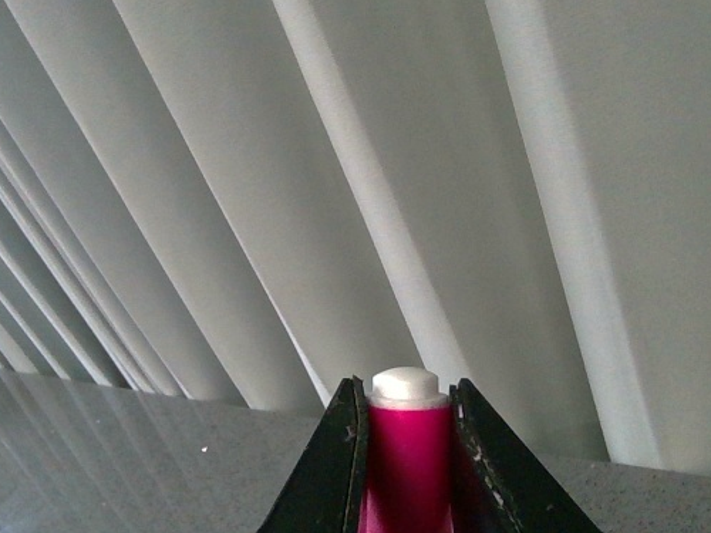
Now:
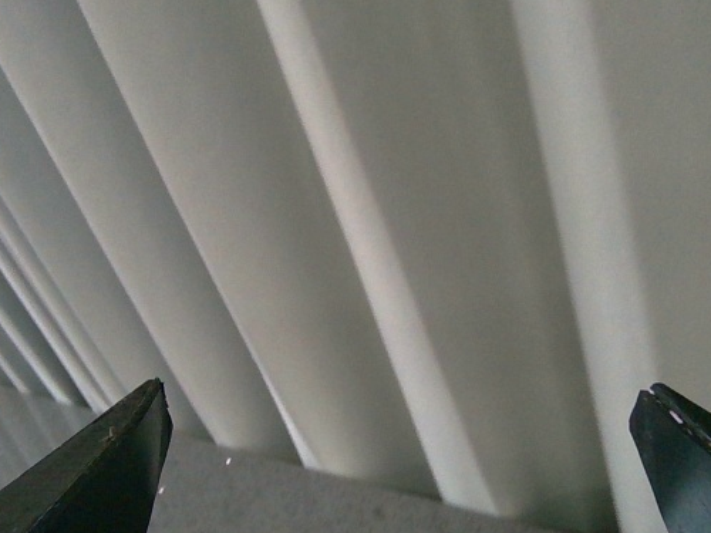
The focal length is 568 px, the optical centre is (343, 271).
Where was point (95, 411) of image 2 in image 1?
[138, 390]
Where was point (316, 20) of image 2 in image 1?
[328, 28]
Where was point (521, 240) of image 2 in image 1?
[509, 204]
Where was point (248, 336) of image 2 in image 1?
[277, 303]
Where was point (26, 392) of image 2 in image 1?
[67, 379]
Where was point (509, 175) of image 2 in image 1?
[496, 148]
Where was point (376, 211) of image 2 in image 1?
[384, 183]
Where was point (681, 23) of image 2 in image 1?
[615, 19]
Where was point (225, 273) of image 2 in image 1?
[256, 248]
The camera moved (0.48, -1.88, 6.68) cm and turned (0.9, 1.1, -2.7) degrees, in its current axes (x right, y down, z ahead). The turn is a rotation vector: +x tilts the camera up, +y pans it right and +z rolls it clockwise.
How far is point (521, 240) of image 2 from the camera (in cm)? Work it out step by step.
In image 1: (509, 204)
Lens distortion: small
With the camera's turn undone = (509, 204) rotated by (-0.9, -1.1, 2.7) degrees = (500, 221)
Disparity in x = 500 - 521 = -21 px
Pixels from centre = 500 - 343 = 157 px
Depth = (focal length · move right - pixels from centre · move ahead) / disparity = (568 · 0.48 - 157 · 6.68) / (-21) = (272.64 - 1048.76) / (-21) = -776.12 / (-21) = 37.0 cm
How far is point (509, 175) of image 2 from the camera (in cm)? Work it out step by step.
In image 1: (496, 148)
Lens distortion: small
With the camera's turn undone = (496, 148) rotated by (-0.9, -1.1, 2.7) degrees = (489, 165)
Disparity in x = 489 - 509 = -20 px
Pixels from centre = 489 - 343 = 146 px
Depth = (focal length · move right - pixels from centre · move ahead) / disparity = (568 · 0.48 - 146 · 6.68) / (-20) = (272.64 - 975.28) / (-20) = -702.64 / (-20) = 35.1 cm
